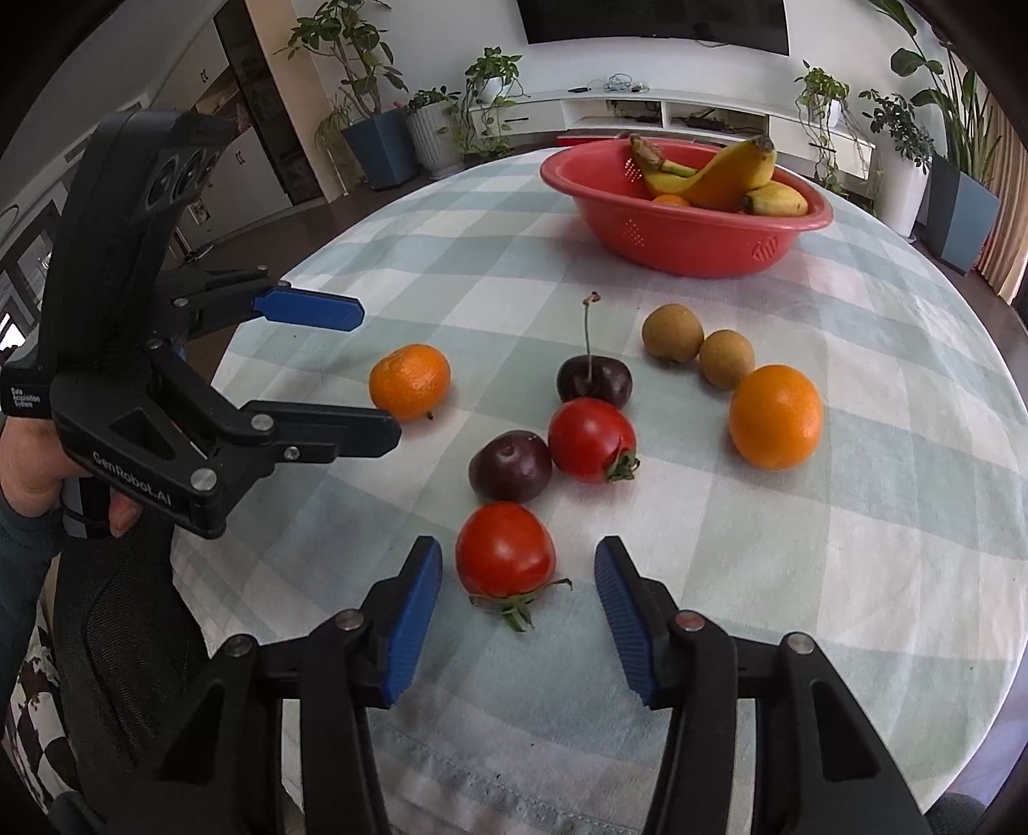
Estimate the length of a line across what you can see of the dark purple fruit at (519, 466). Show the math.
Physical size ≈ 2.8 cm
Edge pixels: (469, 466), (551, 466)
Size in the image = 551 - 469 = 82 px
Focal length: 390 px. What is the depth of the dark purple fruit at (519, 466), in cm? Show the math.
Distance from the camera = focal length × physical size / size in the image = 390 × 2.8 / 82 = 13.3 cm
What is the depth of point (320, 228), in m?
2.02
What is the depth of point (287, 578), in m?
0.14
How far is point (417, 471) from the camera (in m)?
0.16
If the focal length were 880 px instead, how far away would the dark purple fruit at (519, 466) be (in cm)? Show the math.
Distance from the camera = focal length × physical size / size in the image = 880 × 2.8 / 82 = 30.0 cm
